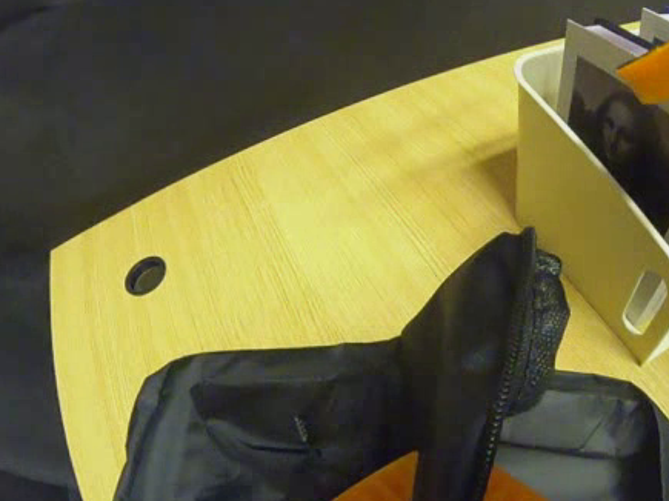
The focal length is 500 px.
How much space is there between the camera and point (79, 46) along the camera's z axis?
421mm

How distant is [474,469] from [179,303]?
44.5 centimetres

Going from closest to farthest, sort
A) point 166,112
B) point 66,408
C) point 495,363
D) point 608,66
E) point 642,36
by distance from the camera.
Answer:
point 495,363
point 608,66
point 642,36
point 66,408
point 166,112

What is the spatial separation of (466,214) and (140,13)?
1.358 ft

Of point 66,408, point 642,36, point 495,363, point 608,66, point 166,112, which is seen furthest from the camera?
point 166,112

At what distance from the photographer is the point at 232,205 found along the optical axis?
57.3 centimetres

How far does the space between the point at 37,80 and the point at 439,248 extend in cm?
47.4

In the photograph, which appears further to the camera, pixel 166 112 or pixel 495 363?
pixel 166 112

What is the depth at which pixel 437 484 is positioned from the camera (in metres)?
0.105

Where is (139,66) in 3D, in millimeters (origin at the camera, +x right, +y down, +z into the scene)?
(-220, -223, 472)

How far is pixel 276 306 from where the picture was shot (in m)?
0.466

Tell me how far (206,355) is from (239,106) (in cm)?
34.7

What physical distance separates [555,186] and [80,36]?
0.484 m

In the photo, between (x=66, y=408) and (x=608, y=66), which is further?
(x=66, y=408)

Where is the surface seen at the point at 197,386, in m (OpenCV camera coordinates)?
(-0.108, 0.114, 0.352)

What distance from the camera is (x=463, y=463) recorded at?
106mm

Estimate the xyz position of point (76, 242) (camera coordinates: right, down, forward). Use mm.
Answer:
(-366, -18, 625)

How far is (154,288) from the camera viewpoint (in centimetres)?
52.6

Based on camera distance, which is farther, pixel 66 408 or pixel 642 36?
pixel 66 408

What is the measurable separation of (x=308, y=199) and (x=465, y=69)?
12.50 inches

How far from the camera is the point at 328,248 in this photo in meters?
0.497

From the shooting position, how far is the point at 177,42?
18.29 inches

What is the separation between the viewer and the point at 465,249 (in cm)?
45.4
